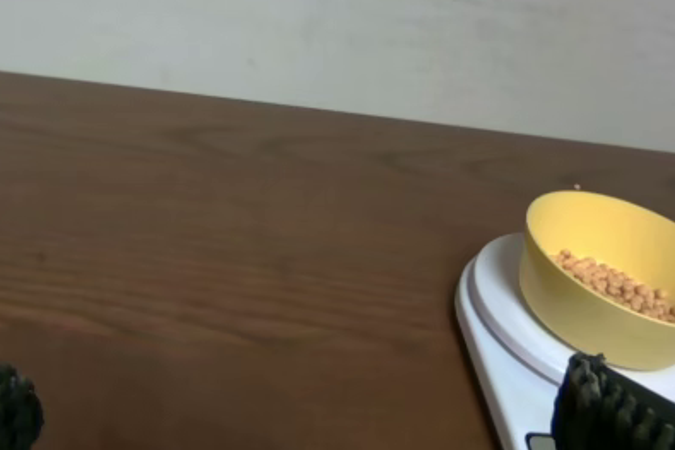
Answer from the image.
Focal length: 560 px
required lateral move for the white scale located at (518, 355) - right
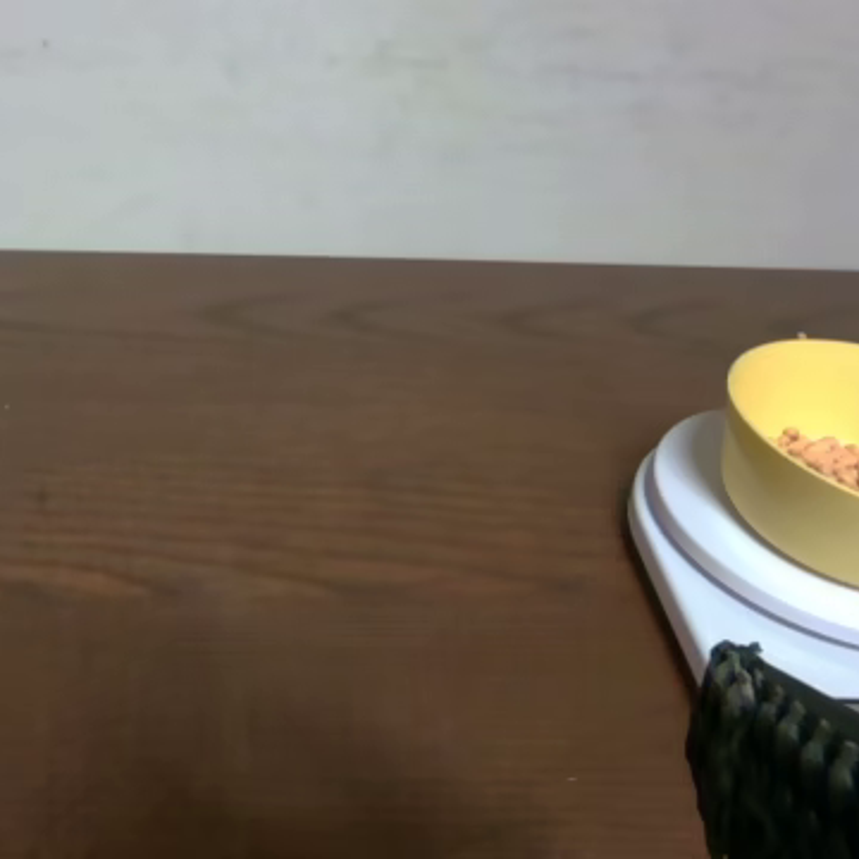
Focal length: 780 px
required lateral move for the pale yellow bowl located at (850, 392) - right
